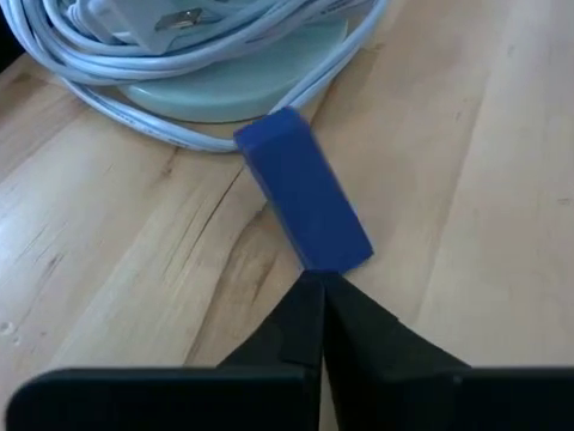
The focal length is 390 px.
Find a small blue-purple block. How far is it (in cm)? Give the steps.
Position in the image: (304, 207)
Edges: (263, 117), (346, 272)
Apparent size = sqrt((346 - 263)^2 + (272 - 117)^2) = 176 px
Real size ≈ 5.1 cm
Distance = focal length * real size / apparent size = 390 * 5.1 / 176 = 11.3 cm
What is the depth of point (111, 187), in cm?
13.7
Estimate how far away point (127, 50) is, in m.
0.133
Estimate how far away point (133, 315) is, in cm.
11.1
